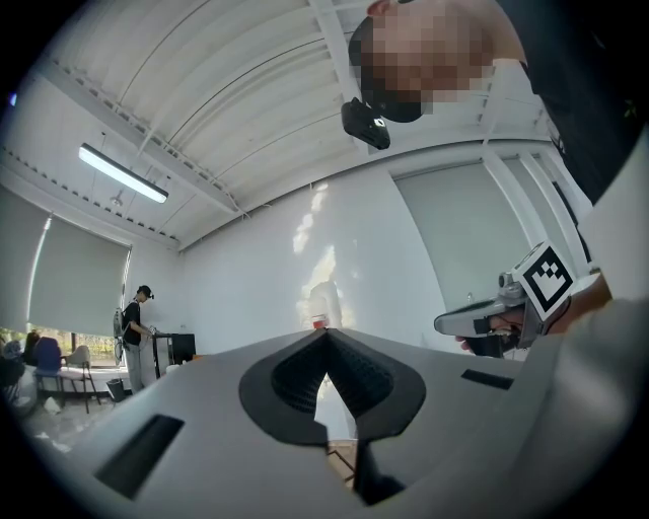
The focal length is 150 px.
Operator: Say which is nearer to the lens: the spot at pixel (197, 175) or the spot at pixel (194, 316). Answer in a sentence.
Robot: In this photo, of the spot at pixel (197, 175) and the spot at pixel (194, 316), the one closer to the camera is the spot at pixel (197, 175).
Operator: Quick one: depth of the spot at pixel (385, 294)? Answer in a sentence.
Robot: From where the picture was taken, the spot at pixel (385, 294) is about 4.3 feet away.
Operator: Is the spot at pixel (451, 284) set back farther from the camera than the spot at pixel (240, 253)?
Robot: no
Operator: From this vantage point, how far off is the spot at pixel (339, 155)? Answer in a sentence.
Robot: Measured from the camera, the spot at pixel (339, 155) is 5.6 feet away.
Operator: Camera-to-spot at pixel (390, 125) range? Answer in a sentence.
Robot: In this image, the depth of the spot at pixel (390, 125) is roughly 4.4 feet.
Operator: Judging from the image, how far is the spot at pixel (385, 294) from the spot at pixel (339, 155)? Answer in a sentence.
Robot: The real-world distance between the spot at pixel (385, 294) and the spot at pixel (339, 155) is approximately 5.5 feet.
